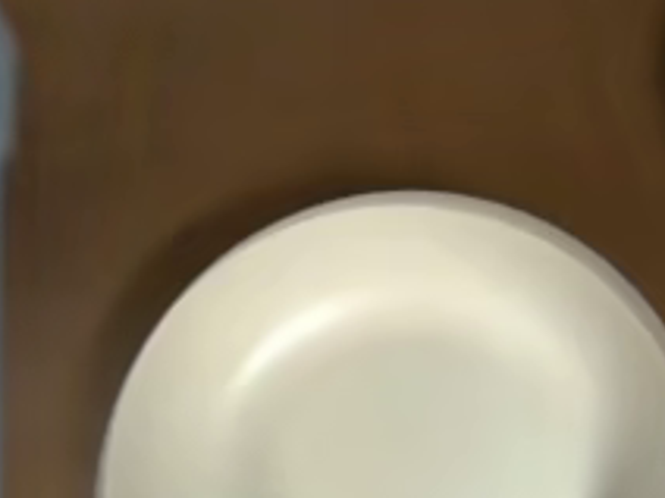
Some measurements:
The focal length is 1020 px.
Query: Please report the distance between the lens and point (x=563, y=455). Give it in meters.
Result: The camera is 0.377 meters from point (x=563, y=455).
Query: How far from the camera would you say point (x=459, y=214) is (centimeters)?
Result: Looks like 36.5 centimeters.
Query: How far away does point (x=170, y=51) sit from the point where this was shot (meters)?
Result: Estimated at 0.464 meters.
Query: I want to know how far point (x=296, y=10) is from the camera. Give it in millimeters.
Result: 465 millimeters from the camera.
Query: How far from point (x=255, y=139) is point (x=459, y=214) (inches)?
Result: Somewhere around 4.5 inches.
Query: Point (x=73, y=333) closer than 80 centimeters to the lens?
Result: yep
